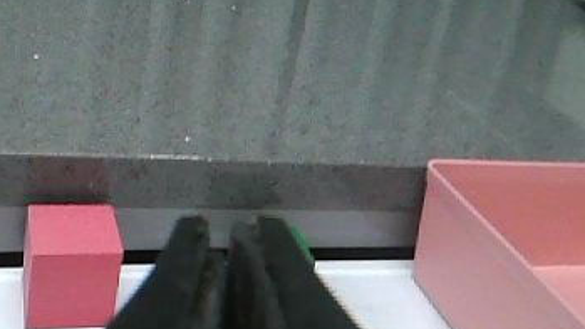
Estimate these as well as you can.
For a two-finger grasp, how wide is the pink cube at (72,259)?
6.2 cm

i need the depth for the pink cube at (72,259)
54.0 cm

